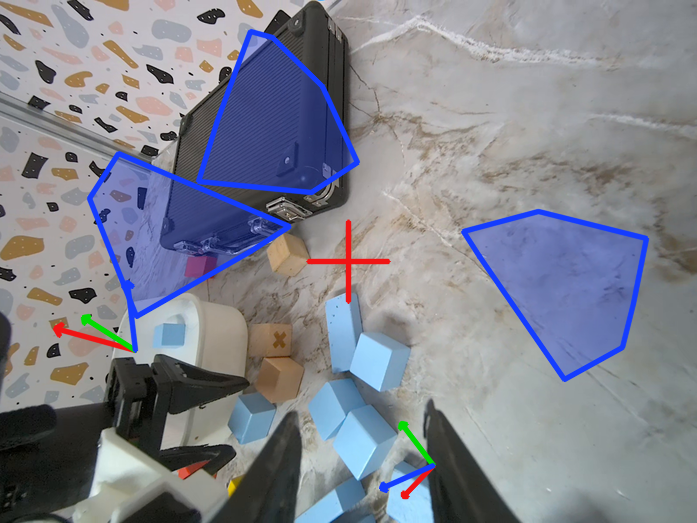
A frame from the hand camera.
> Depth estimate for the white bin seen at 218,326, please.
The camera sees the white bin seen at 218,326 at a depth of 328 mm.
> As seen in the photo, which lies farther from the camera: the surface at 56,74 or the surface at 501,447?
Depth comparison of the surface at 56,74 and the surface at 501,447: the farther is the surface at 56,74.
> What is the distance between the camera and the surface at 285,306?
The surface at 285,306 lies at roughly 331 mm from the camera.
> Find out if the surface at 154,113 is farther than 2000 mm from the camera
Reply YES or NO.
NO
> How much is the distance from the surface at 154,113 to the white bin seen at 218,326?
The straight-line distance between the surface at 154,113 and the white bin seen at 218,326 is 554 mm.
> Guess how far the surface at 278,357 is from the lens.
The distance between the lens and the surface at 278,357 is 299 mm.
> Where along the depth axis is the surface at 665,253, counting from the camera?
Seen from the camera, the surface at 665,253 lies at a depth of 149 mm.
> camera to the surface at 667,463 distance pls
The depth of the surface at 667,463 is 135 mm.
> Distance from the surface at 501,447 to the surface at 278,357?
The Euclidean distance from the surface at 278,357 to the surface at 501,447 measures 206 mm.
